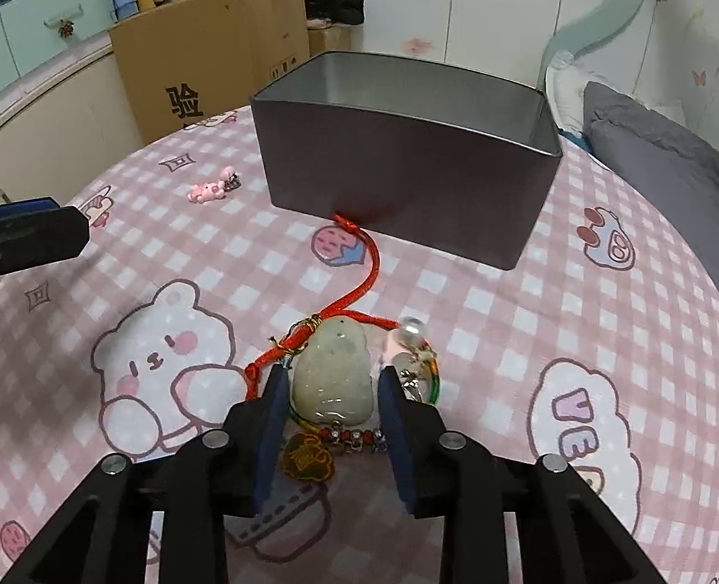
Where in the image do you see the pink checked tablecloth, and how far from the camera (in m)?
[529,318], 0.147 m

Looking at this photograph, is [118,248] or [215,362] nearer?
[215,362]

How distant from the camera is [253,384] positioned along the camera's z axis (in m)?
0.127

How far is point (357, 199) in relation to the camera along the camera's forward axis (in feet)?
0.548

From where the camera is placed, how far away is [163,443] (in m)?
0.110

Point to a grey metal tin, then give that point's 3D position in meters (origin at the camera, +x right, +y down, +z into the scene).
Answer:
(405, 150), at (0.020, -0.059, 0.135)

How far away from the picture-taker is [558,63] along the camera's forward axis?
0.898 meters

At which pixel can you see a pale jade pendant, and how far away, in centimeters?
(333, 373), 12.2 centimeters

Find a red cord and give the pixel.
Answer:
(366, 278)

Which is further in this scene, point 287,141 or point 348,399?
point 287,141

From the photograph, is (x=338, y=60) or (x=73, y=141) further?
(x=73, y=141)

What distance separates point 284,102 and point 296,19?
34.06 inches

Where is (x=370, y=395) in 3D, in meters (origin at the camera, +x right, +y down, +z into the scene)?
(0.004, 0.037, 0.121)

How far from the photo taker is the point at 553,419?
0.118 m

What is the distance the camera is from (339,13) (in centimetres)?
84.3

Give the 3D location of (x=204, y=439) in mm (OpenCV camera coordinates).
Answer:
(-37, 36, 73)

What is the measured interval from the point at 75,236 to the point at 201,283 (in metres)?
0.072

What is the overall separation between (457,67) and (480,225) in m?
0.106

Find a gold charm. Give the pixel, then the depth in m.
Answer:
(306,457), 0.104 m

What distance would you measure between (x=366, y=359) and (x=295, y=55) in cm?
92.2

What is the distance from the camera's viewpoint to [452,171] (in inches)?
5.32

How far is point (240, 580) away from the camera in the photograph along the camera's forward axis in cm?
8.1
